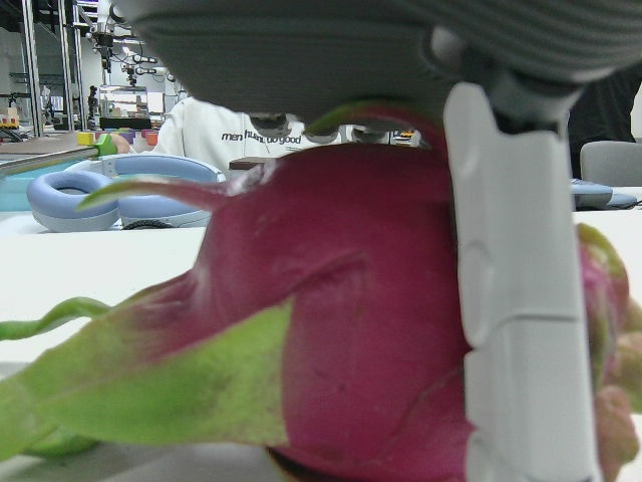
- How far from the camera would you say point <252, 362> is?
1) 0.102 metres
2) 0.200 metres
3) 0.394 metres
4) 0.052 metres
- 1)
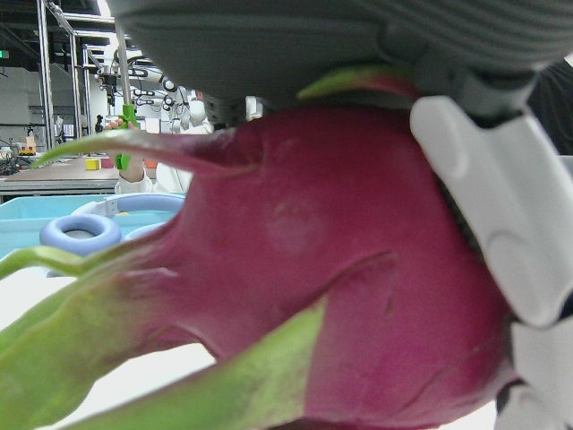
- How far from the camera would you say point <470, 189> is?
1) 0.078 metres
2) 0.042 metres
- 1)
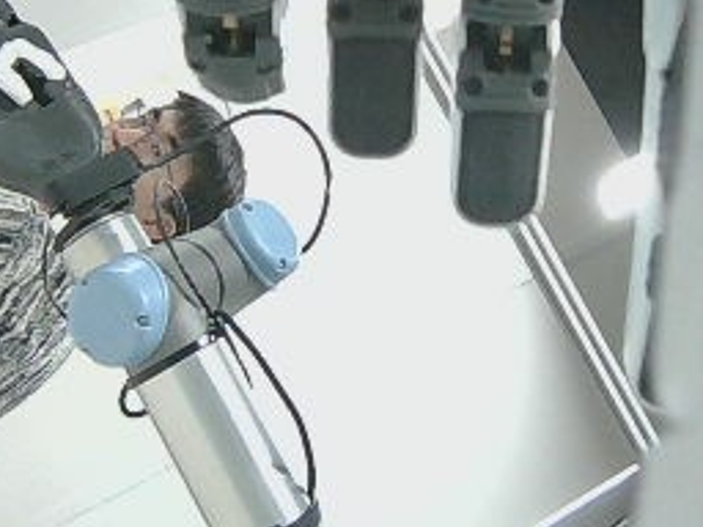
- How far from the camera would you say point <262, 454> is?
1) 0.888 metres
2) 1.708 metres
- 1)
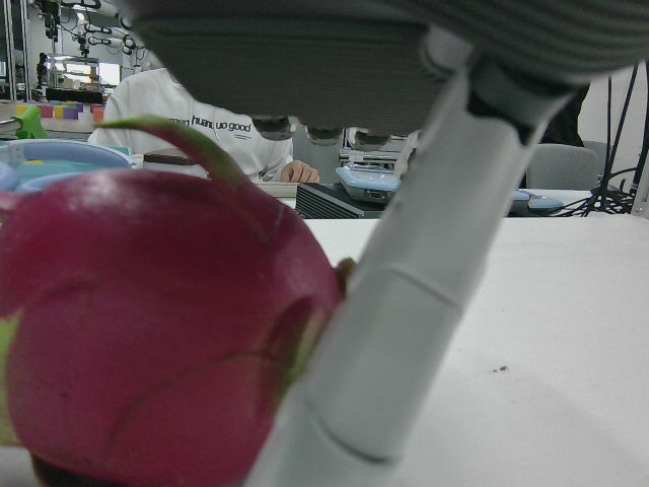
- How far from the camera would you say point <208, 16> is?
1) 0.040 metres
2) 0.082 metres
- 2)
